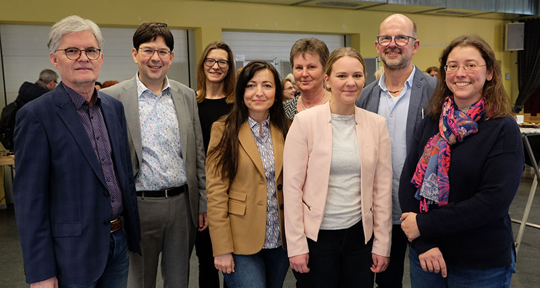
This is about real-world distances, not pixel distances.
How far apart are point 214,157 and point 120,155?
440 millimetres

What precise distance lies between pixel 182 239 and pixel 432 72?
5.60 m

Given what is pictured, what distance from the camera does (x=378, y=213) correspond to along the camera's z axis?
2.05 m

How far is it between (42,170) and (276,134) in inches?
42.2

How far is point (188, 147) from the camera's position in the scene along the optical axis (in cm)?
244

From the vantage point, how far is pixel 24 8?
629 cm

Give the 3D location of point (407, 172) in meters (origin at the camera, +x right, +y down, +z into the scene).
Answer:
(0.64, 0.13, 2.00)

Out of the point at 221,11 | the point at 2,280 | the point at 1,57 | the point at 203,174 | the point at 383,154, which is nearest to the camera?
the point at 383,154

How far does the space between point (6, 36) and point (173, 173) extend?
5.60m

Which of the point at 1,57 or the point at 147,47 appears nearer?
the point at 147,47

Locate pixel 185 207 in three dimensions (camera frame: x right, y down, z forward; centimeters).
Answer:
(-48, 36, 244)

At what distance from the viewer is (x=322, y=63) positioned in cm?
266

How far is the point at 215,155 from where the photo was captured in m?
2.11

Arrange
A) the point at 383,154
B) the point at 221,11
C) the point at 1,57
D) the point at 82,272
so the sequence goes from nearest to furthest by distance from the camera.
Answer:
1. the point at 82,272
2. the point at 383,154
3. the point at 1,57
4. the point at 221,11

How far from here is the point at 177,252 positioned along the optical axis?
2412mm

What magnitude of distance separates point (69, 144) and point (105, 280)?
0.63m

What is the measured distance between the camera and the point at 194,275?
3.85 meters

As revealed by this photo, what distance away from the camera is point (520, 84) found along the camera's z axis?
1202cm

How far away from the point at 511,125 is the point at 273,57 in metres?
7.39

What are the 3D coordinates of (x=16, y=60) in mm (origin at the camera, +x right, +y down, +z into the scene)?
(-3835, -1261, 6520)

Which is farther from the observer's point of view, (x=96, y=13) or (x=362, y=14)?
(x=362, y=14)

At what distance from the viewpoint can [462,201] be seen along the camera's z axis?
178 cm

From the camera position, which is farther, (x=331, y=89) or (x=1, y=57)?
(x=1, y=57)
